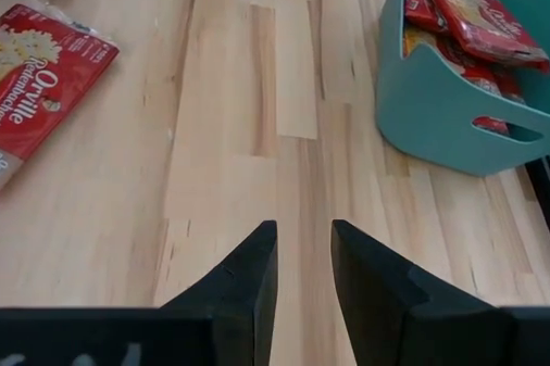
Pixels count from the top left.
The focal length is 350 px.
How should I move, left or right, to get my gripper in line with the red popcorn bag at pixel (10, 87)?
Left for the red popcorn bag at pixel (10, 87).

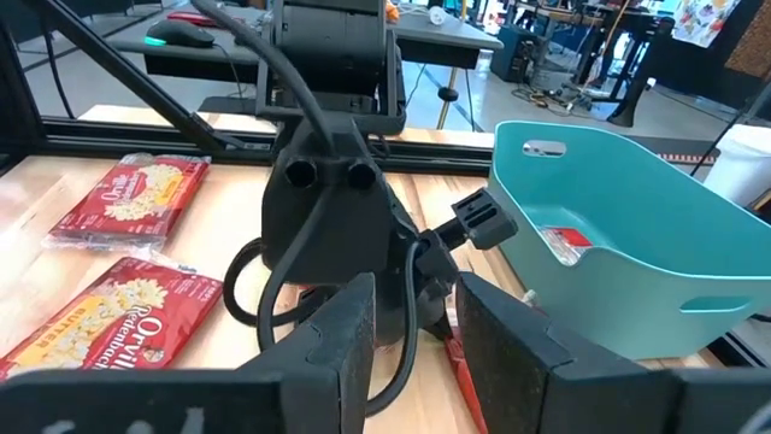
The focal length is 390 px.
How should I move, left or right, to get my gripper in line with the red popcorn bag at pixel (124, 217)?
Left for the red popcorn bag at pixel (124, 217).

